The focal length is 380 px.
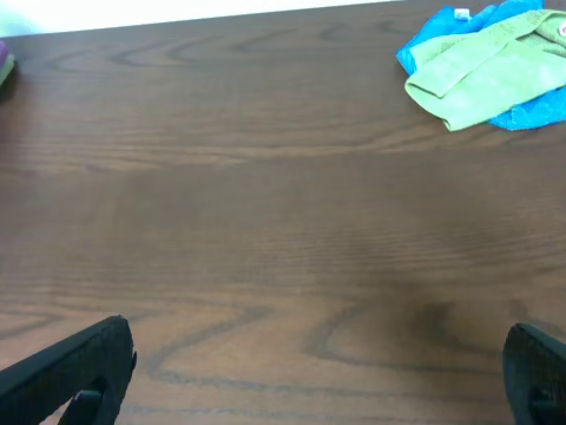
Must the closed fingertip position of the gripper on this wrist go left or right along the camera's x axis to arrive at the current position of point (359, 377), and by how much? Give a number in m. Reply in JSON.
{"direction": "right", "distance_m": 0.052}

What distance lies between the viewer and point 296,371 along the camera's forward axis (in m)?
0.303

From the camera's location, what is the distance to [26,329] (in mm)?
364

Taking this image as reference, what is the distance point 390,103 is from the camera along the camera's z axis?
1.542ft

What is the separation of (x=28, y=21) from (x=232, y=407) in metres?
0.763

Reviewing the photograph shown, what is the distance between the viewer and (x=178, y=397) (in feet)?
1.008

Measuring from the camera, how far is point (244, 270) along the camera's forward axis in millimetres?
363

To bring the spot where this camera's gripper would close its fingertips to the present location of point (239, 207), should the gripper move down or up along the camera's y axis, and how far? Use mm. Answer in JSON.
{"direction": "up", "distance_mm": 40}

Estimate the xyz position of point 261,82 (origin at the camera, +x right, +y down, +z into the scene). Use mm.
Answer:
(-29, -181, 536)

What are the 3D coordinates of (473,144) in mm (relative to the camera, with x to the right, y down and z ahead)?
(213, -76, 410)

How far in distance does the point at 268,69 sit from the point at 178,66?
5.52 inches

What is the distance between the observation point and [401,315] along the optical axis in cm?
31.4

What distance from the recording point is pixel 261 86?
0.528 metres

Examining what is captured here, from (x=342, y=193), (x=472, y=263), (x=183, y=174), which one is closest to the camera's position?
(x=472, y=263)

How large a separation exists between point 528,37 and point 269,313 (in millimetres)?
471

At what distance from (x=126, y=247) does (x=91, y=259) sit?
0.117ft

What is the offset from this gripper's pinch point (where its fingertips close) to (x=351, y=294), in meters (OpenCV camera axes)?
(0.053, 0.037, 0.237)

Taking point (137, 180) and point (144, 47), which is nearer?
point (137, 180)

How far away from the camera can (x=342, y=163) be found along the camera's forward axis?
423 mm

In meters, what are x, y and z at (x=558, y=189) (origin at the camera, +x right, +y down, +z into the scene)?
(0.276, -0.023, 0.359)

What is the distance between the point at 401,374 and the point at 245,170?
0.265 m

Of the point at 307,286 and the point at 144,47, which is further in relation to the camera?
the point at 144,47

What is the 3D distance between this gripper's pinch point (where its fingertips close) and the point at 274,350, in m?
0.235

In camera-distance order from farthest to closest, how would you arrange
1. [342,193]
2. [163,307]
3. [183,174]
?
[183,174] > [342,193] > [163,307]

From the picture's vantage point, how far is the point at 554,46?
0.443m

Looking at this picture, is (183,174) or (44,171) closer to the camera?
(183,174)

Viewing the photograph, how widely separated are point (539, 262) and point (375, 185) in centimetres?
16.7
